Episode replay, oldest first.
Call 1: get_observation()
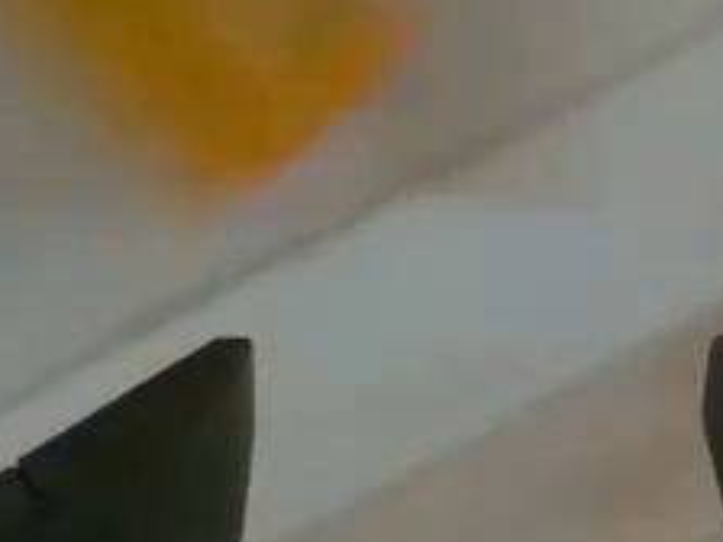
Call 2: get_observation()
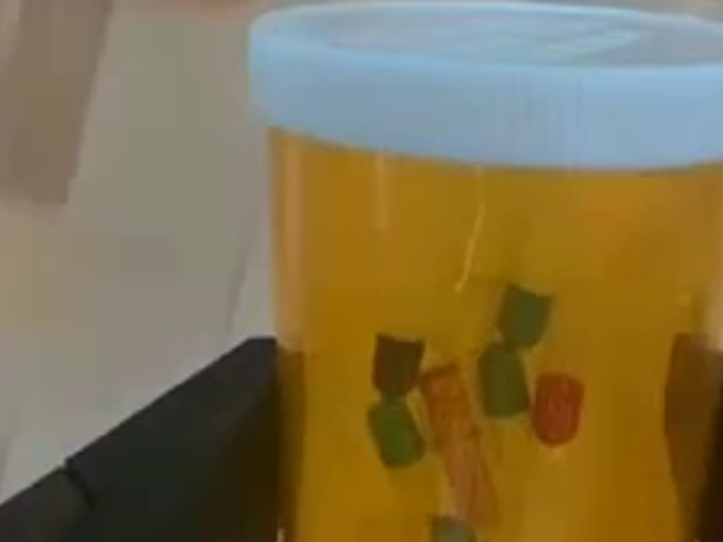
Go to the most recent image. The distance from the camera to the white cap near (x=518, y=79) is 7 centimetres.
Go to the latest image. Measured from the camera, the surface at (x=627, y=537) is 9 centimetres away.
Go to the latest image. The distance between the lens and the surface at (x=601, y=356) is 8 centimetres.
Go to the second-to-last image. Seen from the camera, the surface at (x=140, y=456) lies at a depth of 8 centimetres.
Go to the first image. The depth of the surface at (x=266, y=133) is 16 centimetres.
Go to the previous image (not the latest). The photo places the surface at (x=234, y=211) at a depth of 16 centimetres.
